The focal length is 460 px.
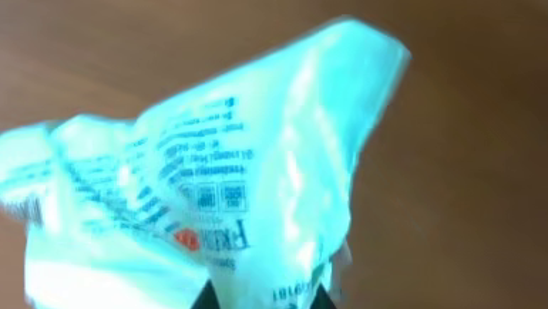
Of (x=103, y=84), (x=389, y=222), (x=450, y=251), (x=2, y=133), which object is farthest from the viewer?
(x=450, y=251)

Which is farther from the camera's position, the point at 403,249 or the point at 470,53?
the point at 470,53

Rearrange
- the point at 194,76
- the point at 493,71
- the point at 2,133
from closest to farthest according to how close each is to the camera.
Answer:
1. the point at 2,133
2. the point at 194,76
3. the point at 493,71

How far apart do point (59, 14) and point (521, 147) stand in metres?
0.44

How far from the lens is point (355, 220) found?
0.38m

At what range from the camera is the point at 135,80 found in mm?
306

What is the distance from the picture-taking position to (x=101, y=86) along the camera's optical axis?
0.972 ft

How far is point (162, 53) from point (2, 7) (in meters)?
0.10

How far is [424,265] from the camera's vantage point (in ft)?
1.34

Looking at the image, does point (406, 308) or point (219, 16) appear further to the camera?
point (406, 308)

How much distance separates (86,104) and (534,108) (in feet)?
1.44

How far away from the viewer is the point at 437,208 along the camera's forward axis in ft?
1.38

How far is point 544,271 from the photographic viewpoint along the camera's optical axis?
48.1cm

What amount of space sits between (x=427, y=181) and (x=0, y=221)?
332 mm

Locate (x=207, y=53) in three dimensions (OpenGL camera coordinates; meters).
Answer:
(-0.048, 0.073, -0.329)

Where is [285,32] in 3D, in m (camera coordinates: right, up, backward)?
(0.009, 0.096, -0.357)

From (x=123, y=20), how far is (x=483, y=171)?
351 mm

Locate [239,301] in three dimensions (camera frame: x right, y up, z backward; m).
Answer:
(-0.006, -0.026, -0.083)

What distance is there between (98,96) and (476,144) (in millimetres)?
342

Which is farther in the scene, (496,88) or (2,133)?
(496,88)

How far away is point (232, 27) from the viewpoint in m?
0.34

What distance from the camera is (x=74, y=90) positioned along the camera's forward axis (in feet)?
0.95

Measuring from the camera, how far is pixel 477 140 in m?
0.45
